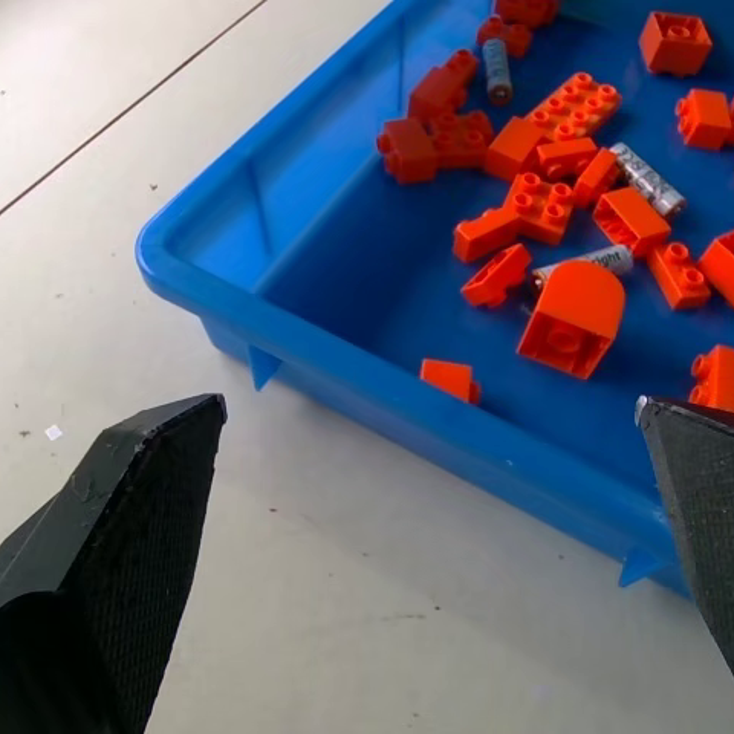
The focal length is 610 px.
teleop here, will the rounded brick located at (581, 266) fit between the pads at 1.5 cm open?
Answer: no
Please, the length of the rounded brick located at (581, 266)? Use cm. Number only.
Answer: 4.4
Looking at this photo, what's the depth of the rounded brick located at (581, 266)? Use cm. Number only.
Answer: 22.8
